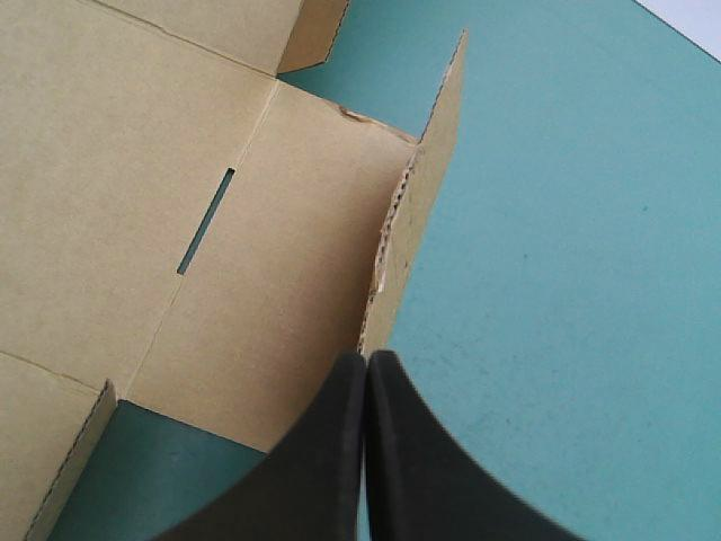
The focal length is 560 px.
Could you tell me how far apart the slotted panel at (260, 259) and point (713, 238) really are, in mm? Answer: 274mm
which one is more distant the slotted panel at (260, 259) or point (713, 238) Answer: Point (713, 238)
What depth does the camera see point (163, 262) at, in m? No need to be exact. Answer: 0.27m
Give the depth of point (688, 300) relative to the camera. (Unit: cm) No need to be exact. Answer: 33cm
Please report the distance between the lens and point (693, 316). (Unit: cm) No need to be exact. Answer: 32cm
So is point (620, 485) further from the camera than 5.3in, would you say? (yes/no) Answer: Yes
